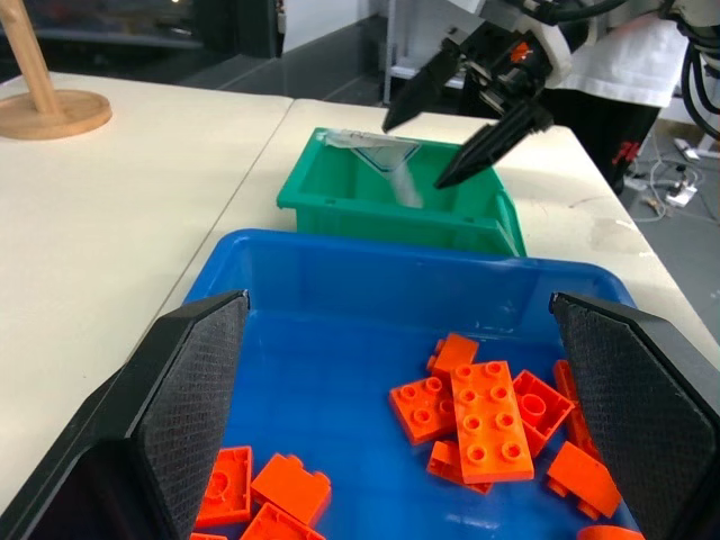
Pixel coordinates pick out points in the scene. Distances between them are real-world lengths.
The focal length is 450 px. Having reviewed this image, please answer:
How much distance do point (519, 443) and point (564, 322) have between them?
125 mm

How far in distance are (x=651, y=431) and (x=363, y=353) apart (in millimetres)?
214

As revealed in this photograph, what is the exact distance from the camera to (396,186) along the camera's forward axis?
14.67 inches

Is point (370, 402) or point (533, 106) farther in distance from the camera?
point (533, 106)

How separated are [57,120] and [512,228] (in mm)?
520

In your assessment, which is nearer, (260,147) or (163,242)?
(163,242)

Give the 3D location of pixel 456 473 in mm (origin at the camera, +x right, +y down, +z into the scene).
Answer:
(47, 97, 215)

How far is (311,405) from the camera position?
0.795 ft

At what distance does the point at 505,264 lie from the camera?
0.27m

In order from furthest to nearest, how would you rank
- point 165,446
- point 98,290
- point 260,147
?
point 260,147 → point 98,290 → point 165,446

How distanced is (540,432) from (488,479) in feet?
0.15

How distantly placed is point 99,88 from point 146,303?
0.50 meters

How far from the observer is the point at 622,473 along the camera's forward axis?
0.241ft

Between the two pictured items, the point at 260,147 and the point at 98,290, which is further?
the point at 260,147

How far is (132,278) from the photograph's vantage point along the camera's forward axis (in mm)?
328

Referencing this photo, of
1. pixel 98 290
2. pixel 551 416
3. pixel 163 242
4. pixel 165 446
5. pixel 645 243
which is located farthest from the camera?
pixel 645 243

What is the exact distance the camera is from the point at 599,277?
10.52 inches

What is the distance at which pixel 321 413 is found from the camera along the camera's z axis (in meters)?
0.24

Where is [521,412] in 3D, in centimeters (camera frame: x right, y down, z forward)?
(8.5, 7.3, 23.1)

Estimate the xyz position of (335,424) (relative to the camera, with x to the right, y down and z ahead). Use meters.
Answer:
(-0.012, 0.080, 0.235)

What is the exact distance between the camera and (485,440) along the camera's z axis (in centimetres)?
21.0

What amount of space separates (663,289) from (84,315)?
447 millimetres

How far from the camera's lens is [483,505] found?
0.684 feet
